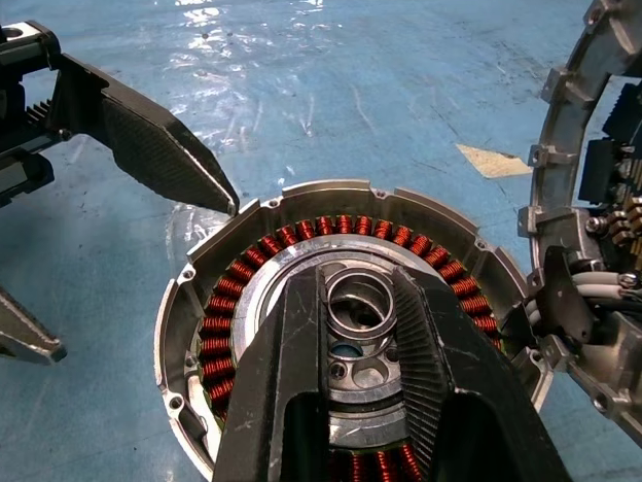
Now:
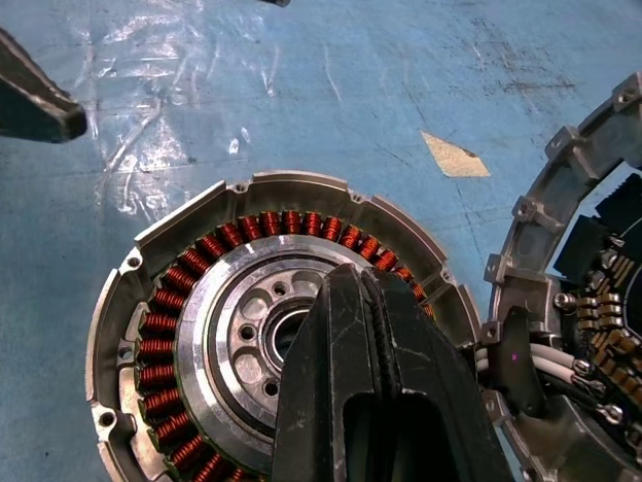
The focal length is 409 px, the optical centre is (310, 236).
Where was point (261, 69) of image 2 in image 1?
[299, 116]
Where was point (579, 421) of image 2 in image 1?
[637, 330]
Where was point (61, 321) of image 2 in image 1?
[142, 333]
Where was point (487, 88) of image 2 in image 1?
[516, 97]
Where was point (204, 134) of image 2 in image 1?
[253, 173]
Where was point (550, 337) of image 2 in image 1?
[592, 263]
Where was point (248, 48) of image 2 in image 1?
[287, 102]
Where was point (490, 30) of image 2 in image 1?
[512, 49]
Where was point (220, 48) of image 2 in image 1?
[263, 105]
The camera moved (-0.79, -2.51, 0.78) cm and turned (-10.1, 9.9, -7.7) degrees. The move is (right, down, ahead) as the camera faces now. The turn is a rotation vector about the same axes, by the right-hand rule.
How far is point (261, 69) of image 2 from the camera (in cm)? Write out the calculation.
Same point in image 1: (299, 116)
Lens distortion: small
Without the rotation = (299, 116) rotated by (10.1, -9.9, 7.7) degrees = (247, 24)
Shift in y = 24 − 69 = -45 px
Pixels from centre = 24 − 236 = -212 px
Depth = (focal length × move down − pixels from centre × move ahead) ÷ shift = (409 × (-2.51) − (-212) × 0.78) ÷ (-45) = (-1026.59 − (-165.36)) ÷ (-45) = -861.23 ÷ (-45) = 19.1 cm
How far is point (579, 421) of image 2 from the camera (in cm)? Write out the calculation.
Same point in image 1: (637, 330)
Lens distortion: small
Without the rotation = (637, 330) rotated by (10.1, -9.9, 7.7) degrees = (519, 283)
Shift in y = 283 − 421 = -138 px
Pixels from centre = 283 − 236 = 47 px
Depth = (focal length × move down − pixels from centre × move ahead) ÷ shift = (409 × (-2.51) − 47 × 0.78) ÷ (-138) = (-1026.59 − 36.66) ÷ (-138) = -1063.25 ÷ (-138) = 7.7 cm
